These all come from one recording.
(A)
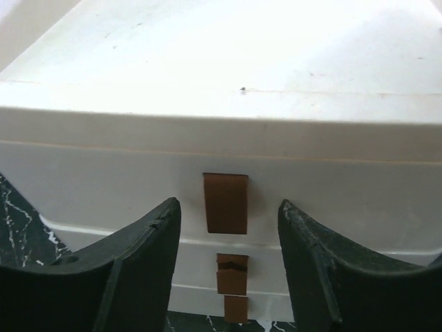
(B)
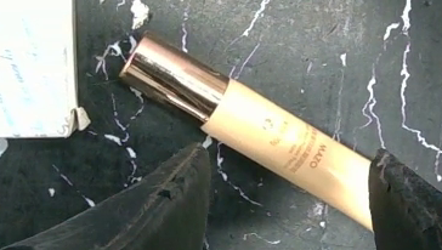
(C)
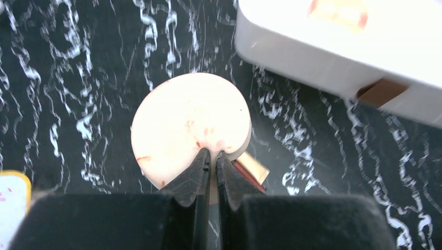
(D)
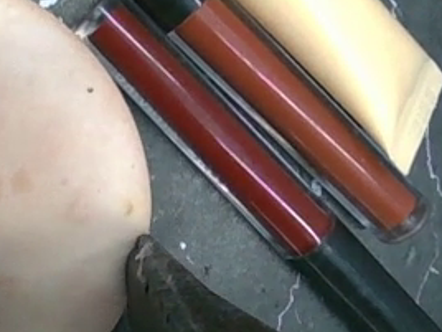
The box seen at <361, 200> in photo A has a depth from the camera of 13.9 centimetres.
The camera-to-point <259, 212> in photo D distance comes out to 15.2 centimetres.
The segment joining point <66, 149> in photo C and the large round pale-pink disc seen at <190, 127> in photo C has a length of 32.6 centimetres.
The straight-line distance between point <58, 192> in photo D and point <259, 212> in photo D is 4.2 centimetres.
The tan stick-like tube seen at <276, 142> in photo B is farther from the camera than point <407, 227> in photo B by 7.5 centimetres.
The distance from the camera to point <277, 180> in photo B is 18.2 centimetres.
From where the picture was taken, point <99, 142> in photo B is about 17.4 centimetres away.
